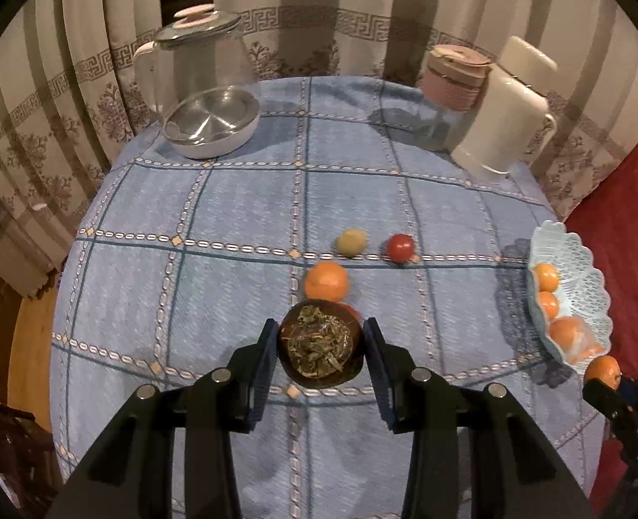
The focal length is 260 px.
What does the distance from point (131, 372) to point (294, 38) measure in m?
0.57

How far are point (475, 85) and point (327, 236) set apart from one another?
29.4cm

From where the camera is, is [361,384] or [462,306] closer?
[361,384]

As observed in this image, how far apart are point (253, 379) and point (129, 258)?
237 mm

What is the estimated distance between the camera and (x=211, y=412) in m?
0.06

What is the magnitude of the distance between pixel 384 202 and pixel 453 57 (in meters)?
0.23

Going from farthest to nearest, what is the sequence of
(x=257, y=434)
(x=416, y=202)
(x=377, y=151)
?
(x=377, y=151)
(x=416, y=202)
(x=257, y=434)

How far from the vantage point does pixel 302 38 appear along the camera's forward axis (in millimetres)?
364

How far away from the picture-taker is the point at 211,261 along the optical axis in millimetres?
244

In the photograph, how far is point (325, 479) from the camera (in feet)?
0.52

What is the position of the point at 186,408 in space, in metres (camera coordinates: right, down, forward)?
(-0.043, 0.048, 0.066)

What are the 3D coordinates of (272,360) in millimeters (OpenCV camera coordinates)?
(-20, 43, 105)

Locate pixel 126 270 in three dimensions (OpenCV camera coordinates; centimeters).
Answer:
(-20.3, 1.2, 22.0)

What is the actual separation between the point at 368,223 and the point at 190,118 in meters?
0.30

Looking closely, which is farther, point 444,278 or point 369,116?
point 369,116

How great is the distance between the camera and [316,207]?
0.28 m

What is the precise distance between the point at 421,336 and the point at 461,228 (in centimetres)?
15.3

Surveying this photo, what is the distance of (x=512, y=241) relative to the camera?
0.965 ft

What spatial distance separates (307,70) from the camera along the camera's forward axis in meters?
0.43

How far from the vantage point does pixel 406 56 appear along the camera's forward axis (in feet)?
1.27

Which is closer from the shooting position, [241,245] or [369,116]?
[241,245]

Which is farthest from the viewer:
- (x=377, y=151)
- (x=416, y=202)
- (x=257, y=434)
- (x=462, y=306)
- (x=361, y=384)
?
(x=377, y=151)

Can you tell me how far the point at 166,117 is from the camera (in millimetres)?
318
